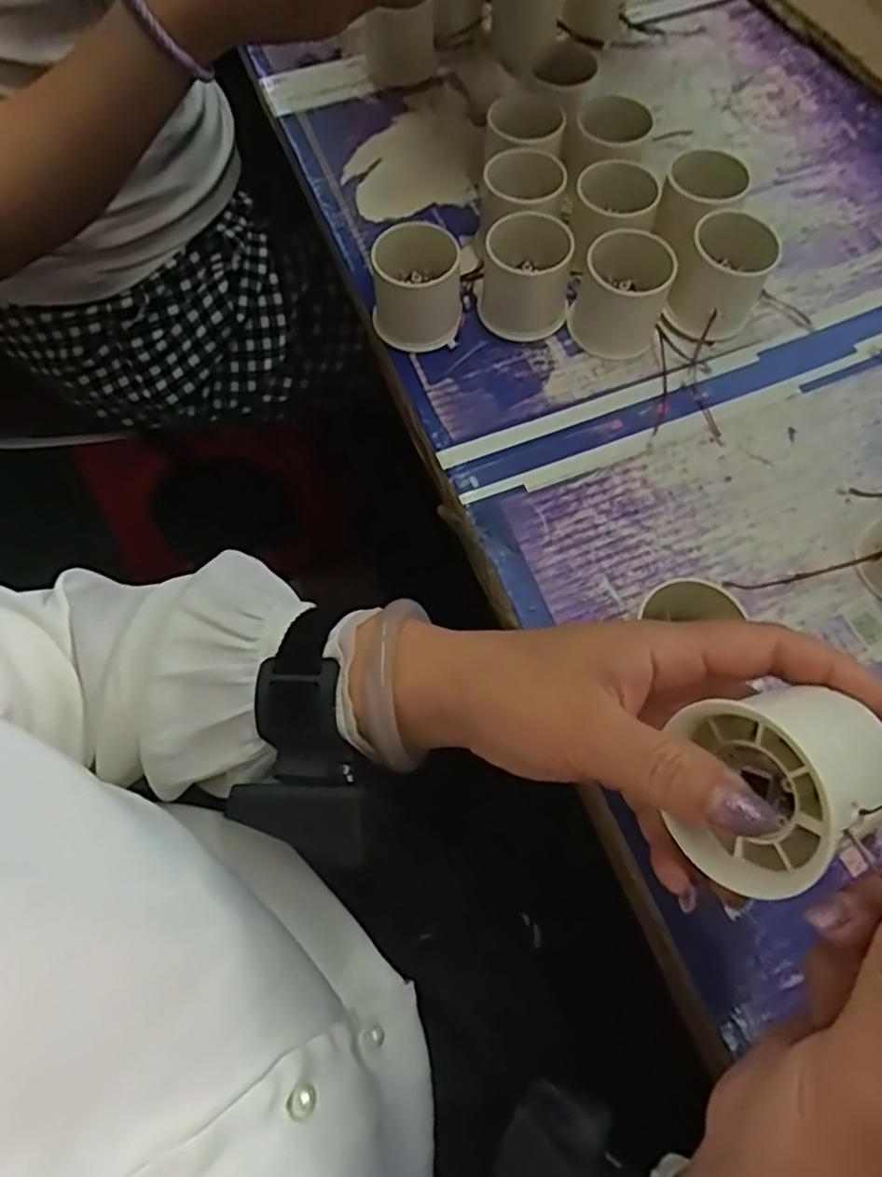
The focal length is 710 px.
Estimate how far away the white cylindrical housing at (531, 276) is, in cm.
42.9
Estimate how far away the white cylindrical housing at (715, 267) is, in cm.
42.4
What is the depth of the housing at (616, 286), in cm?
42.2
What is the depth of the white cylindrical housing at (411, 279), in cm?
42.5
